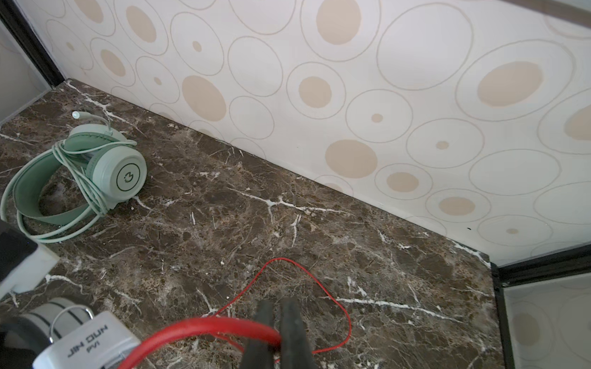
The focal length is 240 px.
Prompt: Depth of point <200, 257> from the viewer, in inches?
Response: I'd say 17.1 in.

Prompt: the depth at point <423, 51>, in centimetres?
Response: The camera is 31.0 cm from point <423, 51>.

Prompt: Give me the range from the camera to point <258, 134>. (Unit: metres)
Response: Depth: 0.525 m.

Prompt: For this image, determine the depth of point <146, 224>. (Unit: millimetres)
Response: It's 437 mm away.

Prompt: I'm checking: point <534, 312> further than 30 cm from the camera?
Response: yes

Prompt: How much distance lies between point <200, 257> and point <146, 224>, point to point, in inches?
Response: Estimated: 4.9 in.

